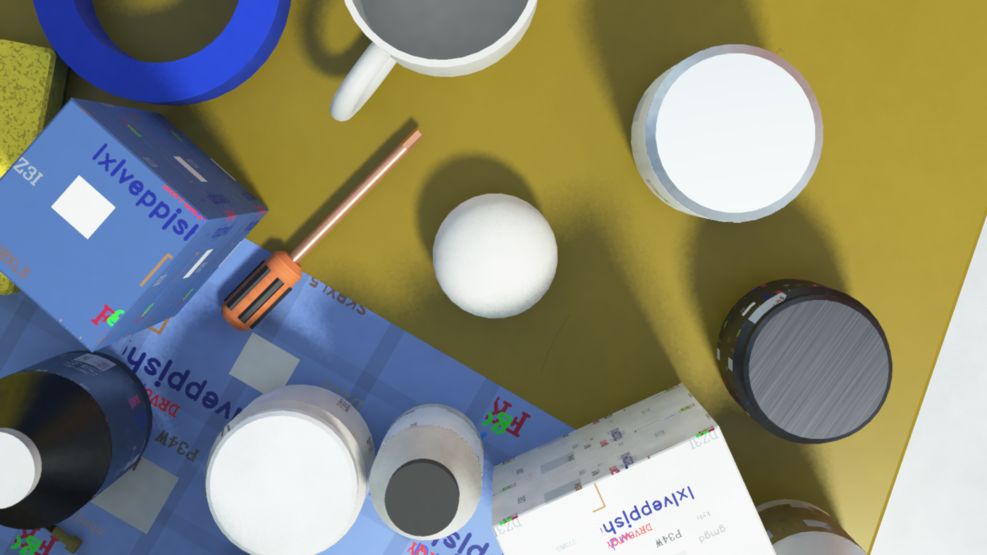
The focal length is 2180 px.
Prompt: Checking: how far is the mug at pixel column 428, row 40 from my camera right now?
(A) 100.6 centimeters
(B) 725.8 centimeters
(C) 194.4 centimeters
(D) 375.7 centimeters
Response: A

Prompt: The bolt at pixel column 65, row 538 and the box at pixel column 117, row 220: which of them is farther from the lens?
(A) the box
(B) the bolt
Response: B

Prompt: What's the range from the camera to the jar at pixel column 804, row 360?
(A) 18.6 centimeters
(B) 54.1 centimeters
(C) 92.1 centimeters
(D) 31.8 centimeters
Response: C

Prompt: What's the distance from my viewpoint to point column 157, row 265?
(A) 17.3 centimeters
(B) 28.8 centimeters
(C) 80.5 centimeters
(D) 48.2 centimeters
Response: C

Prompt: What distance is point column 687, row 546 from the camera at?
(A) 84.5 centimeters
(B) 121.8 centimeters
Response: A

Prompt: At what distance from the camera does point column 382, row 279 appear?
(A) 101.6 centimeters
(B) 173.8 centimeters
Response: A

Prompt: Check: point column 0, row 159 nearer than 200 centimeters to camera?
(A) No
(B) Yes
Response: B

